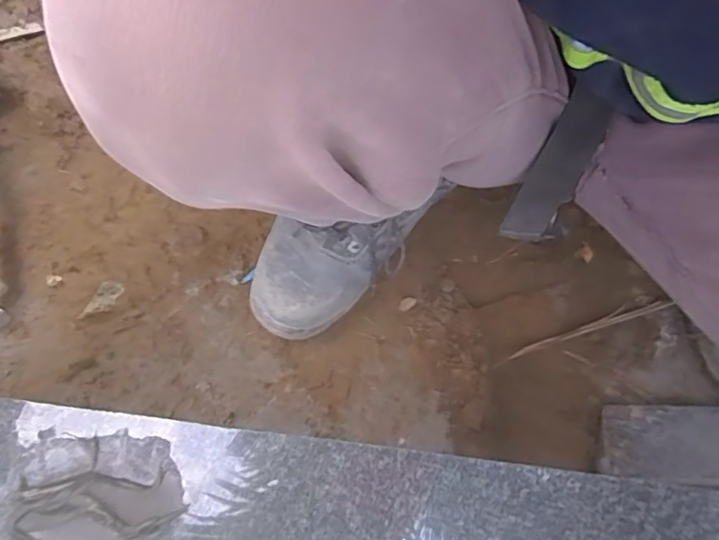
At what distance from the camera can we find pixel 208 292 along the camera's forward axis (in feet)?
1.85

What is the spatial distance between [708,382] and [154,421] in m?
0.54

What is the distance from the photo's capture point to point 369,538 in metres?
0.38

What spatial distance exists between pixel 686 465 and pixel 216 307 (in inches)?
18.50

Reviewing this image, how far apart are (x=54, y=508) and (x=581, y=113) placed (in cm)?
42.5

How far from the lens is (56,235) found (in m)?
0.62

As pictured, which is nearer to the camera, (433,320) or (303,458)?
(303,458)

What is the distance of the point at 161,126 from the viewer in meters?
0.14

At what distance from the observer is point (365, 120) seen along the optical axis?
14.6 cm

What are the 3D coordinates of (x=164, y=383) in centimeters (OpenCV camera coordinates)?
(-18.9, 11.0, 52.0)

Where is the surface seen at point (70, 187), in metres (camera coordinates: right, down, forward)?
(-0.354, -0.101, 0.657)

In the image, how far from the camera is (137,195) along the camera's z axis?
0.62m

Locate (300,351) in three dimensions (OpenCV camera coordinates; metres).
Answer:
(-0.059, 0.082, 0.537)

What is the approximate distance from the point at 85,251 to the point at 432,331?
395mm

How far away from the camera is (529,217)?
361mm

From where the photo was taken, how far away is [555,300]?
0.56m

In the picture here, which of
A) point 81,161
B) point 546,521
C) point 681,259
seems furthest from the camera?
point 81,161

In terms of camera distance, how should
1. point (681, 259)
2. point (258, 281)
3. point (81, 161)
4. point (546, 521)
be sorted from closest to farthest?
point (681, 259), point (546, 521), point (258, 281), point (81, 161)

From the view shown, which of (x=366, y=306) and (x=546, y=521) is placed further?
(x=366, y=306)

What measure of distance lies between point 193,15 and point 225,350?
0.46 metres

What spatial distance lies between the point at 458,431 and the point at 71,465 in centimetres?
32.7

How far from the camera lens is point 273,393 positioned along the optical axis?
0.51 metres

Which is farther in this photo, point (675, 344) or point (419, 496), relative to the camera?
point (675, 344)
